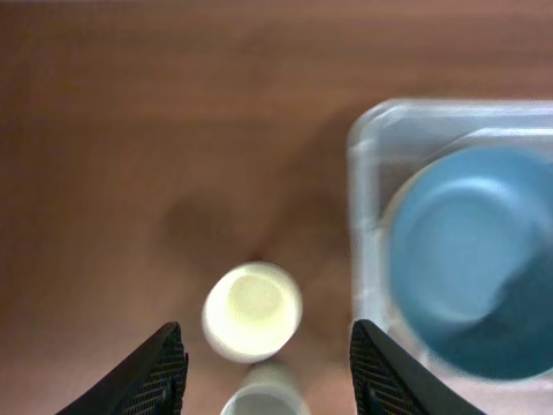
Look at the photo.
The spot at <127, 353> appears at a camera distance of 40 cm.
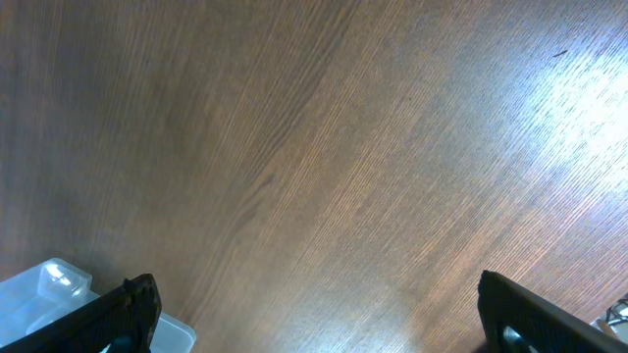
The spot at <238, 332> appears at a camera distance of 43 cm.
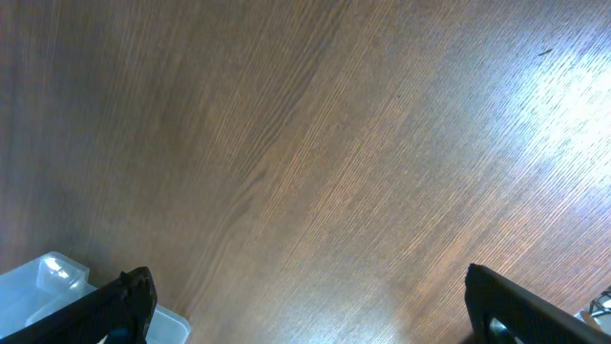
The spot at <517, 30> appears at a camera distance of 27 cm.
